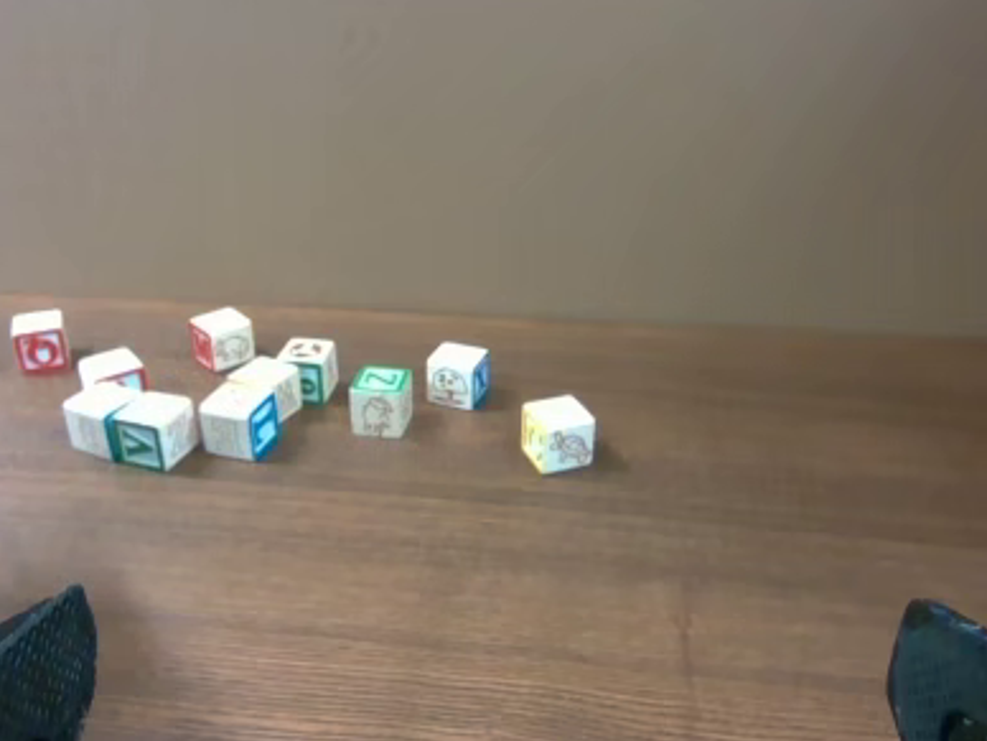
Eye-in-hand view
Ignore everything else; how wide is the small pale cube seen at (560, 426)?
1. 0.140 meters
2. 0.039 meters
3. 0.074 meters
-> 2
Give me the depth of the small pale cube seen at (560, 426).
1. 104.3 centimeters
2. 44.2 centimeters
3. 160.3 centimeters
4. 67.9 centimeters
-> 2
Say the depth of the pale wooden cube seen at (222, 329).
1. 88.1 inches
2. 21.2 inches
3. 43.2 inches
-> 2
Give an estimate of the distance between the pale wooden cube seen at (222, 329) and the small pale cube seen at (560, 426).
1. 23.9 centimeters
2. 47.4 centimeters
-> 1
